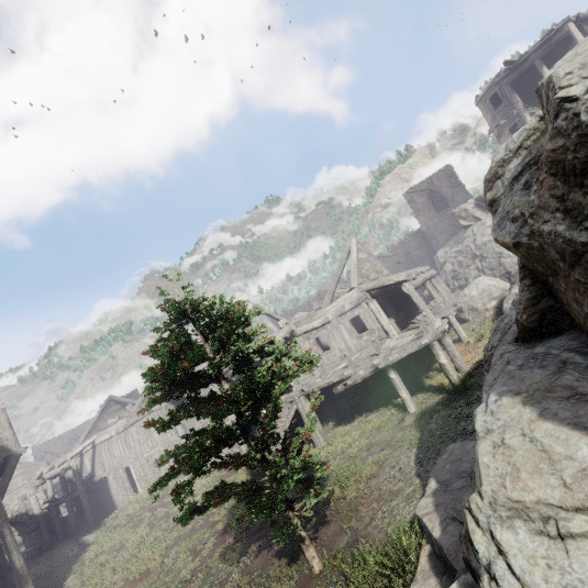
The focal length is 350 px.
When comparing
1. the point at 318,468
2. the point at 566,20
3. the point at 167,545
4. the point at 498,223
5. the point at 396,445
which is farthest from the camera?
the point at 566,20

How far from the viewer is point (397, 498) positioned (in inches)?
390

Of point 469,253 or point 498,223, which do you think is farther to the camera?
point 469,253

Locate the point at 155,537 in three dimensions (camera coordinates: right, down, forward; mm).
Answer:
(-6738, 11874, 18268)

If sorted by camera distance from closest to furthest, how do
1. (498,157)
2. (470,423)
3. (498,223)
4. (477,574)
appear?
(477,574) → (498,223) → (498,157) → (470,423)

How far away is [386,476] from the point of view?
445 inches

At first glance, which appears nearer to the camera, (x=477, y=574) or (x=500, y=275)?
(x=477, y=574)

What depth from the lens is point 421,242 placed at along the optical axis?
4185 centimetres

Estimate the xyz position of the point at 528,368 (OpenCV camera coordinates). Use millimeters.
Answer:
(3386, 1069, 5033)

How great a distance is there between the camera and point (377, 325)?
17.5m

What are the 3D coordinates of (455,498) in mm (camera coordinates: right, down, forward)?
(3208, 4023, 7111)

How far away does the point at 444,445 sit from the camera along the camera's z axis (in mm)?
10985

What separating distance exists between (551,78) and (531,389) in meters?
3.77

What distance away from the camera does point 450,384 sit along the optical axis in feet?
48.5

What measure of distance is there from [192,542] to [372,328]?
465 inches

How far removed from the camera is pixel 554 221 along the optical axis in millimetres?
3844

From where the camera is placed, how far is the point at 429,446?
11465mm

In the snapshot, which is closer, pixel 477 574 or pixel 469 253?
pixel 477 574

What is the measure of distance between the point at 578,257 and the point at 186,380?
7.90 m

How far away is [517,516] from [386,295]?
56.3 ft

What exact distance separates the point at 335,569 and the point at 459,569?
4224 mm

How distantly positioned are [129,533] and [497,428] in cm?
2301

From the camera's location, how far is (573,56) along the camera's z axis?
11.1ft
